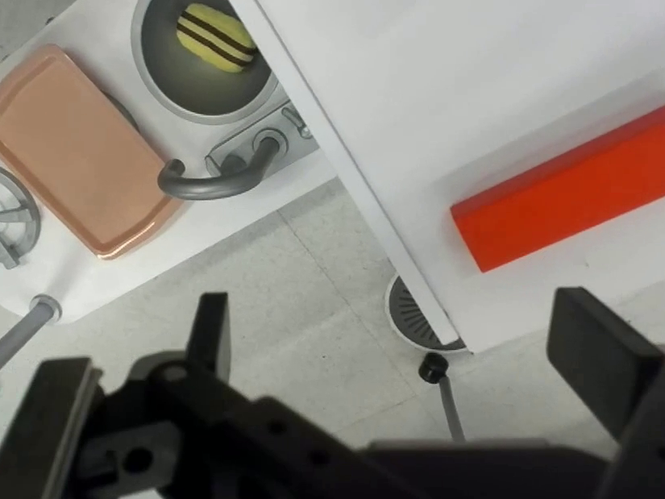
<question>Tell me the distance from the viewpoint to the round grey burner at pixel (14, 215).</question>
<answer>Its depth is about 0.69 m.</answer>
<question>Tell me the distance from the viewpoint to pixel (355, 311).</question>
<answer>Its depth is about 1.24 m.</answer>
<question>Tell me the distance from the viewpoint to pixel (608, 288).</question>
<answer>Its depth is about 0.27 m.</answer>
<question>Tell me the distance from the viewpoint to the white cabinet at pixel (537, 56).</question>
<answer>Its depth is about 0.23 m.</answer>
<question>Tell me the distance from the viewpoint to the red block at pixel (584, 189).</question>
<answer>Its depth is about 0.24 m.</answer>
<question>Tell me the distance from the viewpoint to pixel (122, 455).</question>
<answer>Its depth is about 0.11 m.</answer>
